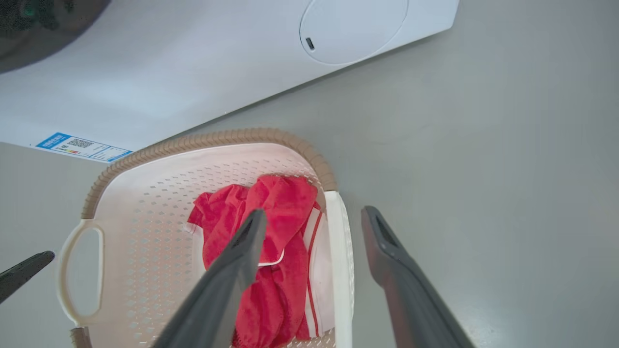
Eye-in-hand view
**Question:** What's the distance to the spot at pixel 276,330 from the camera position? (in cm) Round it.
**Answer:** Approx. 25cm.

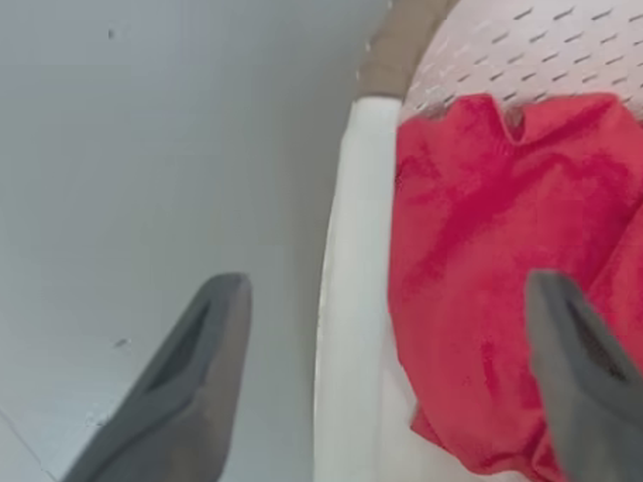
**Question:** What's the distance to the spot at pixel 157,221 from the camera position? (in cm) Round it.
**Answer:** Approx. 27cm.

